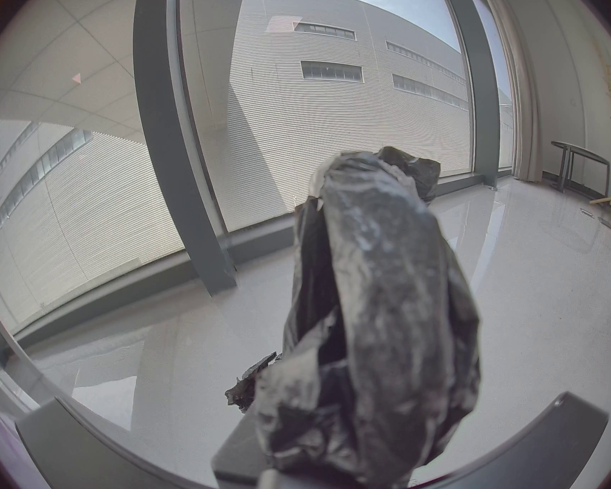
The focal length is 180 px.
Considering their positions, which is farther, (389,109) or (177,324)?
(389,109)

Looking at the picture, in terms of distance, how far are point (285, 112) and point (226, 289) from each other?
0.458 m

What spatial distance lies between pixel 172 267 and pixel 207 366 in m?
0.266

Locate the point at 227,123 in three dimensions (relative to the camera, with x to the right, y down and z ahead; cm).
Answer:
(-18.9, -29.4, 38.5)

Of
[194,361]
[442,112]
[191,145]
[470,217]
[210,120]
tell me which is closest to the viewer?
[194,361]

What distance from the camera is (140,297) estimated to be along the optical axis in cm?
36.4

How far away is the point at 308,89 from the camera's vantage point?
16.51 inches

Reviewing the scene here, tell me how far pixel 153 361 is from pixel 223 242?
0.276 metres

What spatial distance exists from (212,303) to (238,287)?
2.47 inches

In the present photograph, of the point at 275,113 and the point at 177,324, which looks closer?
the point at 177,324

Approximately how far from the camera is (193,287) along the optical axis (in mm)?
399

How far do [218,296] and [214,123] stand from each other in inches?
15.80

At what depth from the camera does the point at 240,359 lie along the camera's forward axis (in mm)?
228

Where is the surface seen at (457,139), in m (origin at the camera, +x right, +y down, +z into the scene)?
(0.781, -0.556, 0.707)

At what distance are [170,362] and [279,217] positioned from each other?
42.3 cm

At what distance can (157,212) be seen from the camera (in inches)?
15.40

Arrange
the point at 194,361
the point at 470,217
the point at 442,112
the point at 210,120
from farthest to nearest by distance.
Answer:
the point at 442,112, the point at 470,217, the point at 210,120, the point at 194,361

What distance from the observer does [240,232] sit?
48.5 centimetres

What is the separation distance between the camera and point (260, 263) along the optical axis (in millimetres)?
443

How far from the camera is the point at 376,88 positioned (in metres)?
0.482

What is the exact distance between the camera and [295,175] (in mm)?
500

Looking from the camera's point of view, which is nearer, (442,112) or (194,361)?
(194,361)

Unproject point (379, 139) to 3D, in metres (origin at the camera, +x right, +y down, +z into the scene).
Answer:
(0.249, -0.358, 0.555)
